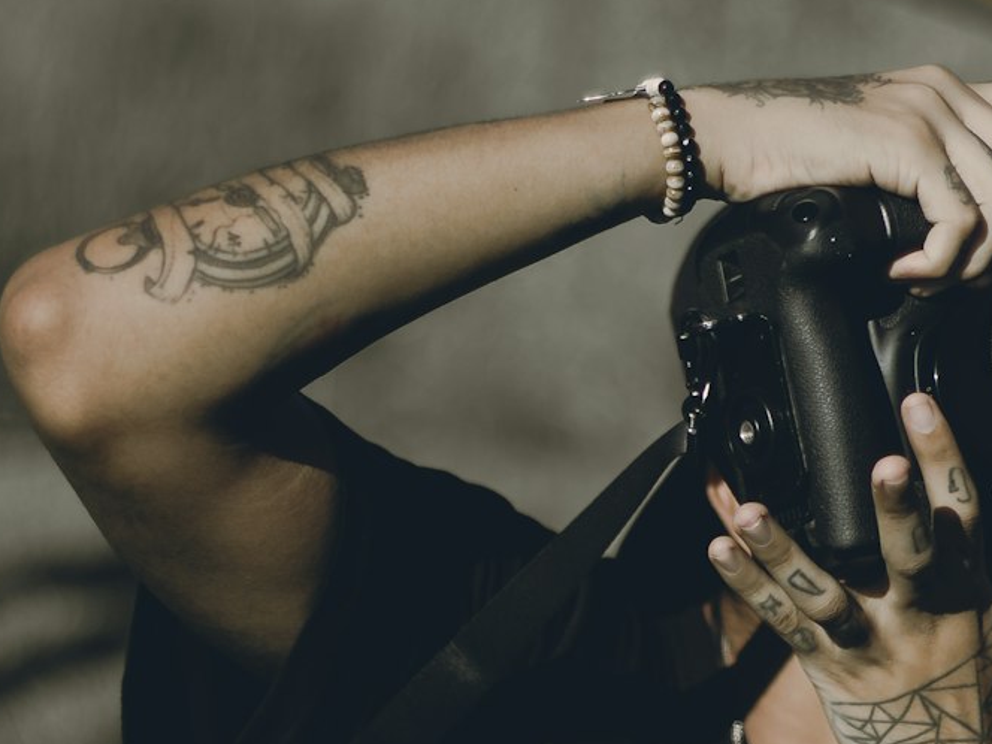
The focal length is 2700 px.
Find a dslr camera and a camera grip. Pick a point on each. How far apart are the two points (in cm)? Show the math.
Dslr camera: at (973, 350), depth ≈ 92.1 cm
Camera grip: at (837, 416), depth ≈ 89.9 cm
Offset across the image ≈ 5.4 cm
Depth offset = 92.1 − 89.9 = 2.2 cm
Total distance = √(offset across the image² + depth offset²) = √(5.4² + 2.2²) = 5.8 cm
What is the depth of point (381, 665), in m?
0.949
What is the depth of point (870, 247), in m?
0.908
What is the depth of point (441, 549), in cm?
97.2
